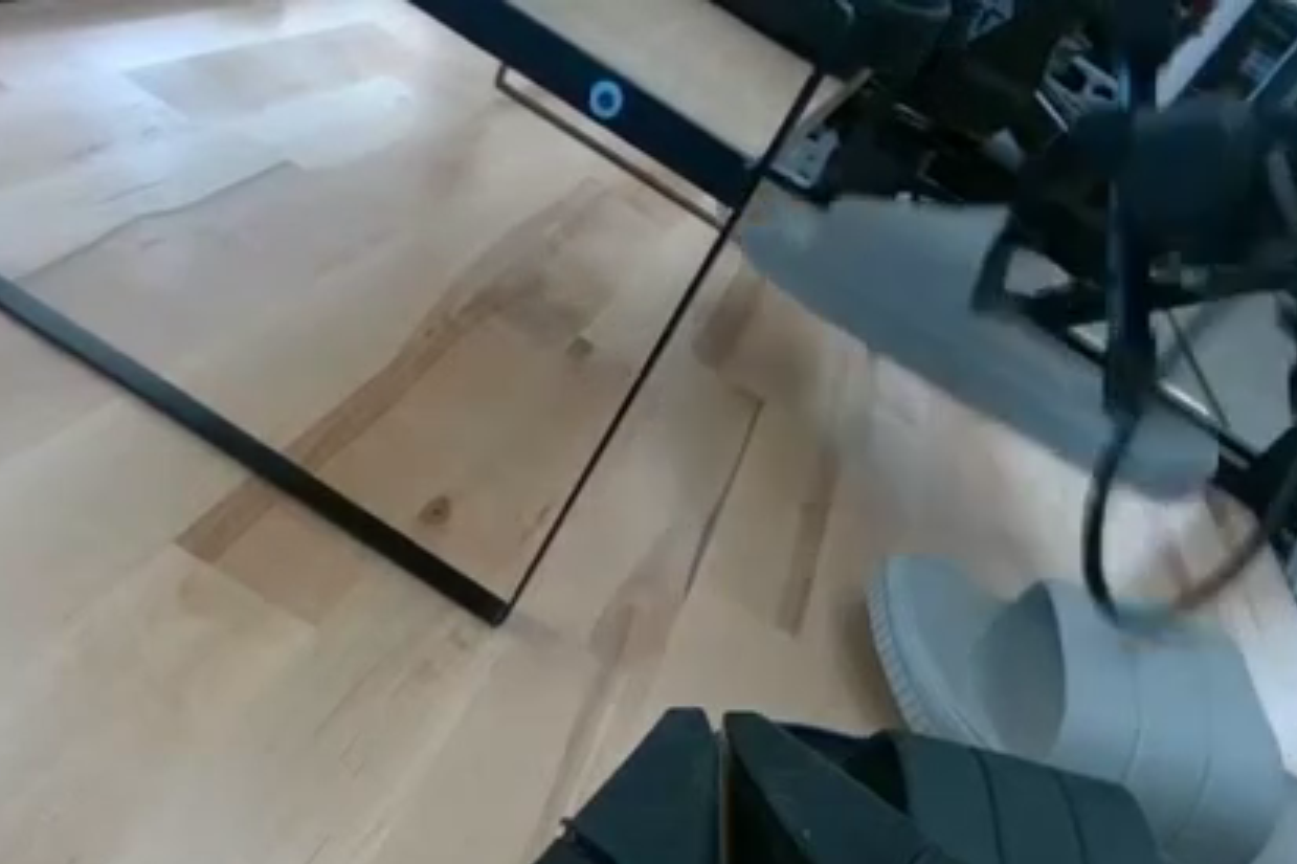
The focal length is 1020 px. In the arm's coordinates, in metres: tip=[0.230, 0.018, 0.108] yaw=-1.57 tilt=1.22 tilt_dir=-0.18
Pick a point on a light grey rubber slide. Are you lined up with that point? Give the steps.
Light grey rubber slide: pixel (877, 262)
Going straight down, the gripper lands: below the picture
Error right in the picture ≈ 0.148 m
Error up in the picture ≈ 0.373 m
Picture right, in the arm's axes = (cos(yaw), sin(yaw)) = (cos(-1.57), sin(-1.57)) = (0.001, -1.000)
Picture up, in the arm's axes = (-sin(yaw), cos(yaw)) = (1.000, 0.001)
Move = error right * picture right + error up * picture up = 0.148 * (0.001, -1.000) + 0.373 * (1.000, 0.001) = (0.373, -0.148) m
Target = tip + move = (0.230, 0.018) + (0.373, -0.148) = (0.603, -0.130) m
Length of the move = sqrt(0.373^2 + (-0.148)^2) = 0.401 m
Lined up (within 0.02 m)? 0.401 >= 0.02, so no
